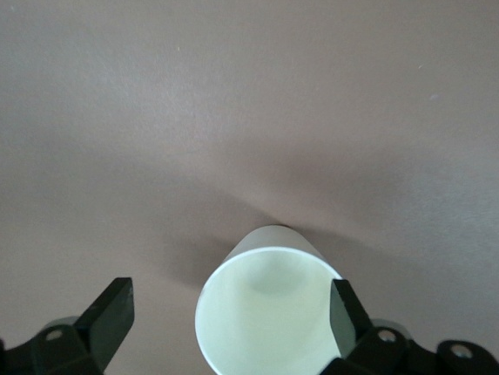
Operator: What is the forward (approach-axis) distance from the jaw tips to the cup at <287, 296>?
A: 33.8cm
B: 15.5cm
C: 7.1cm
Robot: C
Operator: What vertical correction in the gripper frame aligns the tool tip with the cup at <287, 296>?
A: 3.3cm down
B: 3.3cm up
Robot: A
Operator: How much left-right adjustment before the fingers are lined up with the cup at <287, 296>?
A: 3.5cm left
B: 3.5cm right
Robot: B
